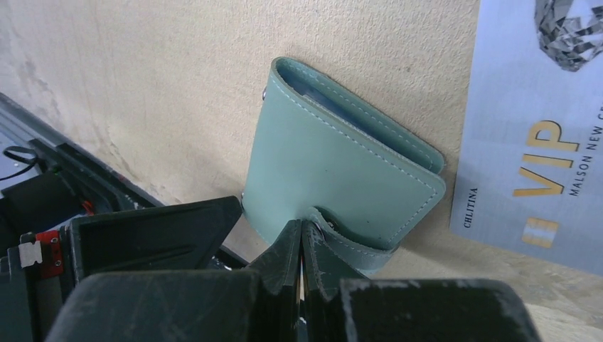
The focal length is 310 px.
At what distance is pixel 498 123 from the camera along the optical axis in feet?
0.310

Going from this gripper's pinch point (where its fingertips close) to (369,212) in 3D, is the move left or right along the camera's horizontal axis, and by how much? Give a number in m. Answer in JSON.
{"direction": "right", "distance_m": 0.026}

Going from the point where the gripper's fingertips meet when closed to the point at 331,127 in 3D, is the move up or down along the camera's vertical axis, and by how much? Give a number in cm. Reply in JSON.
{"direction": "up", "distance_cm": 4.3}

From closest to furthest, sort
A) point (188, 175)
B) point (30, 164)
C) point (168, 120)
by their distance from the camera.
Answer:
point (168, 120) → point (188, 175) → point (30, 164)

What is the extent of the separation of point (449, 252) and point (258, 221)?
9.8cm

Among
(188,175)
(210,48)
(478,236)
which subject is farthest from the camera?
(188,175)

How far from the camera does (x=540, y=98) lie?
8.6 cm

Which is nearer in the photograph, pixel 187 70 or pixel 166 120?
pixel 187 70

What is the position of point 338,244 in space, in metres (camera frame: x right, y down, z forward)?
(0.012, 0.027, 0.121)

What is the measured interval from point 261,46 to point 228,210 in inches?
3.58

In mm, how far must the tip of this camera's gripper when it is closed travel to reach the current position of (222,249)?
132

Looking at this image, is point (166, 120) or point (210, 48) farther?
point (166, 120)

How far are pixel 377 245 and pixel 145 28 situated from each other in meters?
0.169

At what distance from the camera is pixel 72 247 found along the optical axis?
0.433ft

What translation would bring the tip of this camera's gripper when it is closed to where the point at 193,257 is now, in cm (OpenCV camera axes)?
(-5.8, 1.7, 1.4)

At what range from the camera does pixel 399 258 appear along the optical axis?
14.6cm

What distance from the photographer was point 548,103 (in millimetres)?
85

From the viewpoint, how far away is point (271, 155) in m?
0.137

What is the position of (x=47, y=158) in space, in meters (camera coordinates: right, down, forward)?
(-0.335, -0.022, 0.393)

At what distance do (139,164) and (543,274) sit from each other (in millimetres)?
282

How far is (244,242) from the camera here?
22.5cm

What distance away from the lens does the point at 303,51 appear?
0.121 meters

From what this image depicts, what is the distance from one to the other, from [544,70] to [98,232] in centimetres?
17.8

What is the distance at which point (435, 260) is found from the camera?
0.439ft

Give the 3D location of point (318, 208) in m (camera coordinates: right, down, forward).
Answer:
(0.005, 0.014, 0.134)

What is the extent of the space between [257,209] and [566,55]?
140 millimetres

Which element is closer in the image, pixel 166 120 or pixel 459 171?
pixel 459 171
